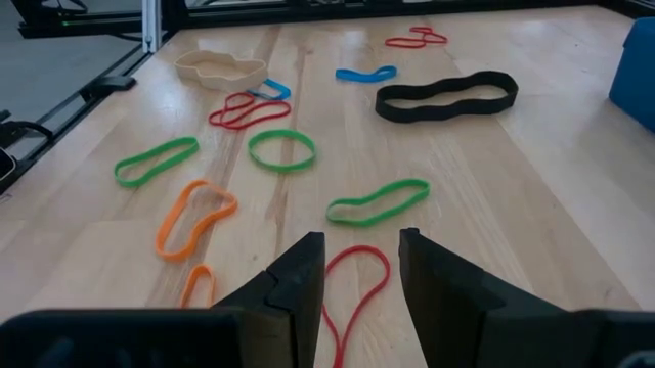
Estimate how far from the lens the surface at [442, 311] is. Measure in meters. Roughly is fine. 0.07 m
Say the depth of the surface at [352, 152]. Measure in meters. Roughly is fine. 0.28 m
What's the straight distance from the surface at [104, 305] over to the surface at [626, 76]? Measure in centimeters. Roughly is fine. 45 cm
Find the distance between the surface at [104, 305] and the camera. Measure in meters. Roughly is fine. 0.19 m
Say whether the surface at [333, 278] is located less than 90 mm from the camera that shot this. No
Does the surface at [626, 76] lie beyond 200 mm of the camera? Yes
